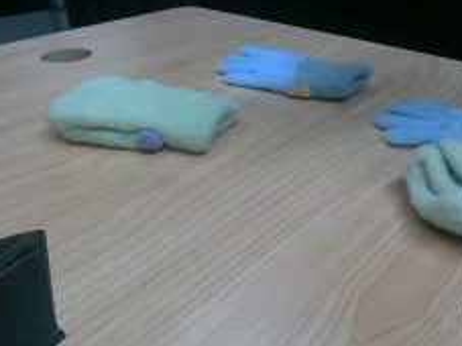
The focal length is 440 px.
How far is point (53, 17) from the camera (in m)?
1.535
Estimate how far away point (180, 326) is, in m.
0.165
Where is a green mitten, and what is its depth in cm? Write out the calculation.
Pixel: (139, 112)
Edges: (50, 104), (228, 126)
Apparent span = sqrt((228 - 50)**2 + (126 - 104)**2) = 179 px
Physical span ~ 11.3 cm
Depth = focal length * physical span / apparent span = 440 * 11.3 / 179 = 27.8 cm
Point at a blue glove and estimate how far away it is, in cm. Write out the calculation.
Pixel: (298, 72)
Edges: (221, 62), (366, 85)
Apparent span = sqrt((366 - 221)**2 + (85 - 62)**2) = 147 px
Physical span ~ 12.8 cm
Depth = focal length * physical span / apparent span = 440 * 12.8 / 147 = 38.3 cm
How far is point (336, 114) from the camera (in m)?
0.321
